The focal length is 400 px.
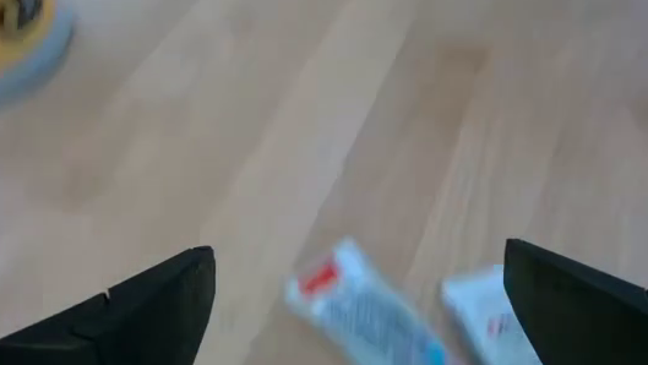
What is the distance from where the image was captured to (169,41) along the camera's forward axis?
0.831ft

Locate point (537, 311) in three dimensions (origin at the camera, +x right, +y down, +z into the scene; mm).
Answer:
(50, 30, 92)

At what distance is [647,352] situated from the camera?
0.065 meters

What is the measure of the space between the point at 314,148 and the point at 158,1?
6.55 inches

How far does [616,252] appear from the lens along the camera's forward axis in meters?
0.174

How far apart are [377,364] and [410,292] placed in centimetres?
3.3

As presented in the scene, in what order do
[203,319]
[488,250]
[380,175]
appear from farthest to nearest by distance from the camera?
1. [380,175]
2. [488,250]
3. [203,319]

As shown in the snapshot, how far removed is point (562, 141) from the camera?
0.665 ft

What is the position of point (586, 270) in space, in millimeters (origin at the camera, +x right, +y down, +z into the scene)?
(57, 19, 86)

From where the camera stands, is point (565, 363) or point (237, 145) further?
point (237, 145)

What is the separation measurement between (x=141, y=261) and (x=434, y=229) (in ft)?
0.449

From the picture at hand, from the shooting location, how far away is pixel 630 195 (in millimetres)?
187

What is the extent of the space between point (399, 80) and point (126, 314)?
19.6 cm

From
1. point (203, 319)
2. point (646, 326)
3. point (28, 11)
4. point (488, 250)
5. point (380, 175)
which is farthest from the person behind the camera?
point (28, 11)

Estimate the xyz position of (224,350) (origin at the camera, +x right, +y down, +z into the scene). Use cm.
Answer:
(-4.1, 7.0, 16.3)

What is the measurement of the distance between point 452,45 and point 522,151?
0.079 metres

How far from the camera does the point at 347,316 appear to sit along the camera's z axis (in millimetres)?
163

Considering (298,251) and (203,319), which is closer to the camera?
(203,319)

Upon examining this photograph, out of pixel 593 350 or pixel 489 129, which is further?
pixel 489 129

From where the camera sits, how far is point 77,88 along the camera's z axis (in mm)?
238

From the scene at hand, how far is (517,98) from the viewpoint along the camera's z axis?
0.712ft

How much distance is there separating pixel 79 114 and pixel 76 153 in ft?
0.092

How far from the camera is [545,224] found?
0.597ft
